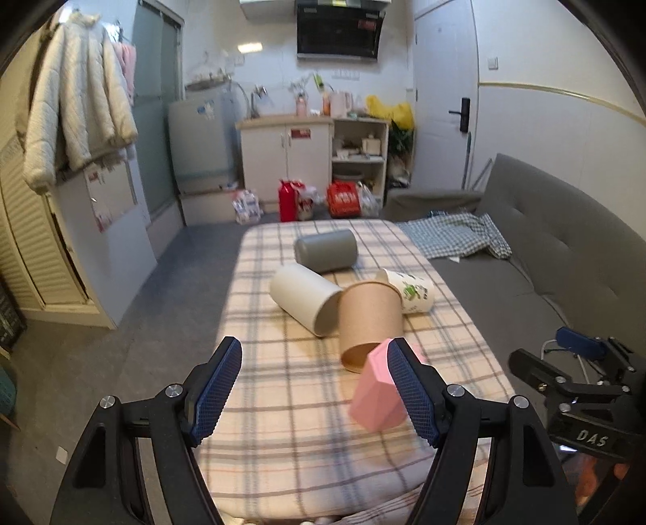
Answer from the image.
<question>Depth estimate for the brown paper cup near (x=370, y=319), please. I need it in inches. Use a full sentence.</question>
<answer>From where the picture was taken, the brown paper cup near (x=370, y=319) is about 10.4 inches away.</answer>
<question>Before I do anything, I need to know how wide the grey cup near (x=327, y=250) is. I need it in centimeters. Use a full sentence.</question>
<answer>The estimated width of the grey cup near (x=327, y=250) is 7.1 centimeters.</answer>
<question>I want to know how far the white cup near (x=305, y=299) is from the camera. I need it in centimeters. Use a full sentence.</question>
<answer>The white cup near (x=305, y=299) is at a depth of 31.5 centimeters.</answer>
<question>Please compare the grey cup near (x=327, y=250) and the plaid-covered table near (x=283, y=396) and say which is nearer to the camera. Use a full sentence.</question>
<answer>Comparing how far the grey cup near (x=327, y=250) and the plaid-covered table near (x=283, y=396) are from the camera, the nearer is the plaid-covered table.</answer>
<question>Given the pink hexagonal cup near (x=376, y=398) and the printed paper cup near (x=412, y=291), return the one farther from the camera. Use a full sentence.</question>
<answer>Given the pink hexagonal cup near (x=376, y=398) and the printed paper cup near (x=412, y=291), the farther one from the lens is the printed paper cup.</answer>
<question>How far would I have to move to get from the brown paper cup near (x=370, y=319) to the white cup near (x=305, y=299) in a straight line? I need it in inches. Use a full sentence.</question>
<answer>The white cup near (x=305, y=299) lies at a distance from the brown paper cup near (x=370, y=319) of about 3.6 inches.</answer>
